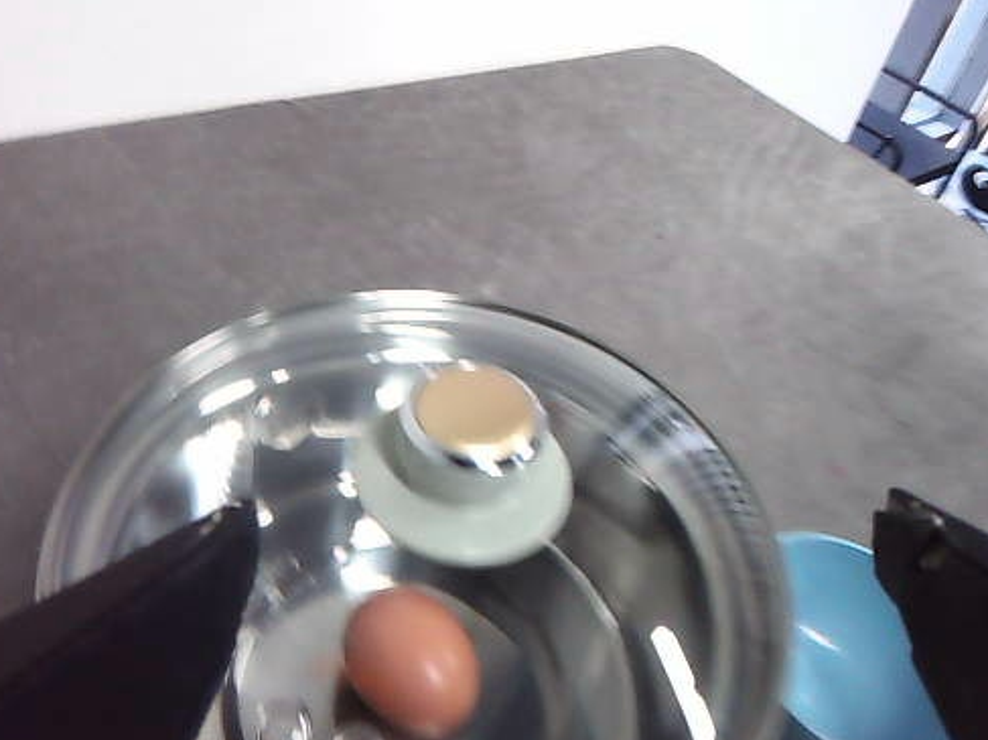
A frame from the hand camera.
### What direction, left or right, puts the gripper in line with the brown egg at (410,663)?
Left.

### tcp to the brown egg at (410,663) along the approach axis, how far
~0.161 m.

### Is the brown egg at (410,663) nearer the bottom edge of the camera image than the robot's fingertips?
Yes.

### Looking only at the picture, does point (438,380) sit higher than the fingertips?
Yes.

